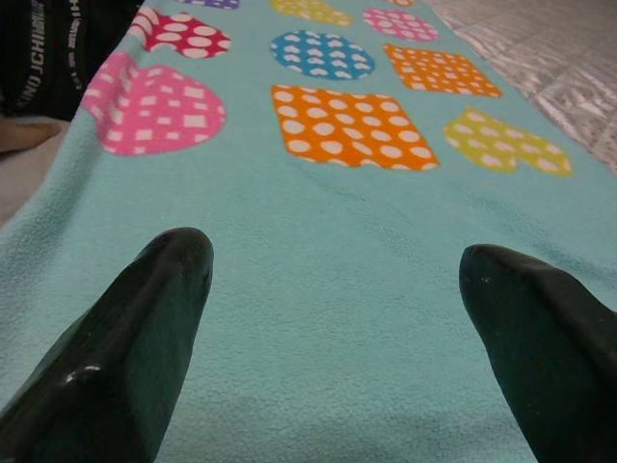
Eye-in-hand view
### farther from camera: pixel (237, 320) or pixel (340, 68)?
pixel (340, 68)

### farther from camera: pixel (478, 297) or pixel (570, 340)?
pixel (478, 297)

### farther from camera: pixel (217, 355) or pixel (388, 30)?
pixel (388, 30)

